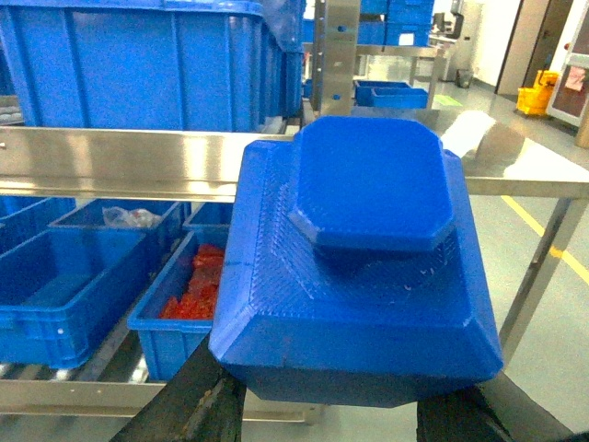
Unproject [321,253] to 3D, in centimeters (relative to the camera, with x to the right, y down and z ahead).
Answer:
(0.3, 0.4, 6.3)

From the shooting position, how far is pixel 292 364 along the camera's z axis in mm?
64

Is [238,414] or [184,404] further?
[238,414]

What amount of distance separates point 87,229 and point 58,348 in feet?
1.427

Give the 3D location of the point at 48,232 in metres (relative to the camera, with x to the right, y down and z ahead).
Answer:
(-0.769, 0.005, 1.124)

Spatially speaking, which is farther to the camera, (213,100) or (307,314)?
(213,100)

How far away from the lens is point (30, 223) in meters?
1.318

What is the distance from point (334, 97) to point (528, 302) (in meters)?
0.712

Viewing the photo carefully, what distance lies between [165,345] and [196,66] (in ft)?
1.863

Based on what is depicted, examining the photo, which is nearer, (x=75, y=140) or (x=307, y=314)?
(x=307, y=314)

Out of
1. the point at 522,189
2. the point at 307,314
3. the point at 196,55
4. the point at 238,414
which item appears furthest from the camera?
the point at 522,189

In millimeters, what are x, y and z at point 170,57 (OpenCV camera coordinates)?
(-166, -219, 468)

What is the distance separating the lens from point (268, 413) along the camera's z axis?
831 mm

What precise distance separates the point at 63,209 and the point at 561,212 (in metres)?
1.688

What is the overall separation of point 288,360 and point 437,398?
0.108ft

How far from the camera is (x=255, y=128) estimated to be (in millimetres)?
524

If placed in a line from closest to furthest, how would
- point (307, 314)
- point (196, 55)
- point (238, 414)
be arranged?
point (307, 314) → point (238, 414) → point (196, 55)

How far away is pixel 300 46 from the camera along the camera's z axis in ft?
3.078

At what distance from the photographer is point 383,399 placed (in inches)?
3.16

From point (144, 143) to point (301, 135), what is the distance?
49.2 cm

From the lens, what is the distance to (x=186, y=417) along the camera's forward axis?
60mm

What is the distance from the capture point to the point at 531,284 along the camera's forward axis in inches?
35.04

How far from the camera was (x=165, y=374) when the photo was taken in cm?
81.2
